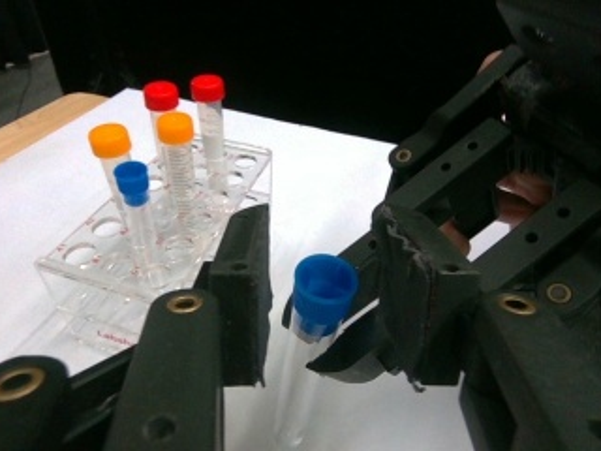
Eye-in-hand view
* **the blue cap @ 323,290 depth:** 11.3 centimetres
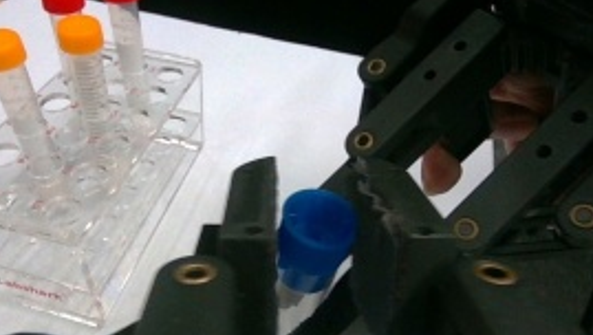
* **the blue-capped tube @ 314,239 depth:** 8.9 centimetres
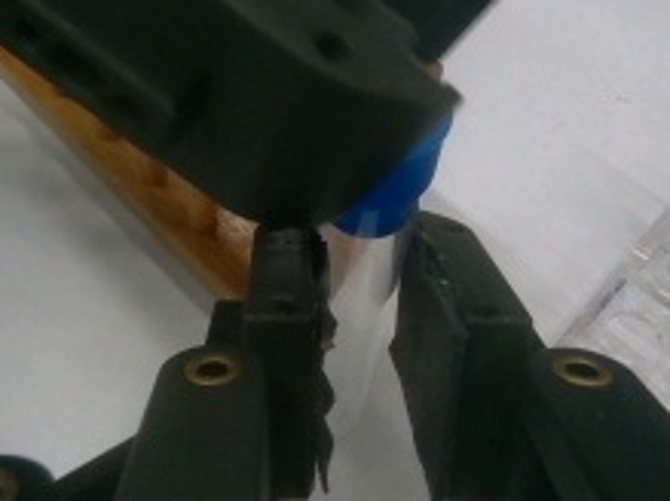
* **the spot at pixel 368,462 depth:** 20.9 centimetres
